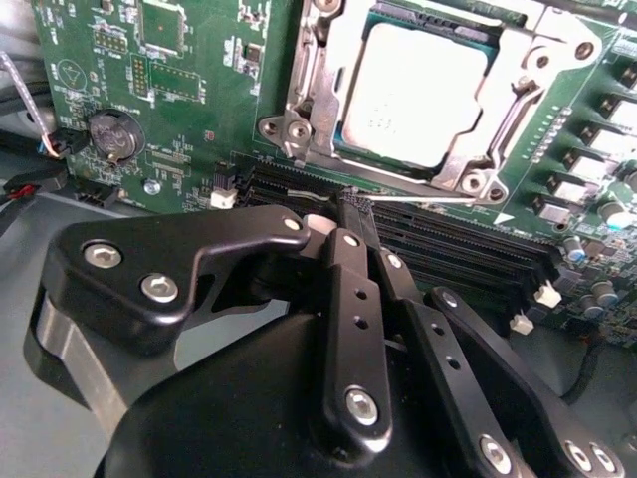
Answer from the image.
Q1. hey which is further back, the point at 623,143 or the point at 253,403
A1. point at 623,143

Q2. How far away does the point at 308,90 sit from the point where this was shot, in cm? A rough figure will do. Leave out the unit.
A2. 14

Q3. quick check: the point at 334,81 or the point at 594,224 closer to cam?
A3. point at 334,81

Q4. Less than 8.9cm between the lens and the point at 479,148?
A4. No.

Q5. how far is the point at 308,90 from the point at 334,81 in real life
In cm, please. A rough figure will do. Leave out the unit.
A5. 1

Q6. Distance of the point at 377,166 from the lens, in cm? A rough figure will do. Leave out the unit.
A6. 16

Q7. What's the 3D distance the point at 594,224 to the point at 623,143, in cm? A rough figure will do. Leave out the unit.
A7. 4

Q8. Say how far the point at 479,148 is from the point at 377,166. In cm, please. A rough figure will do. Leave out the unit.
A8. 4

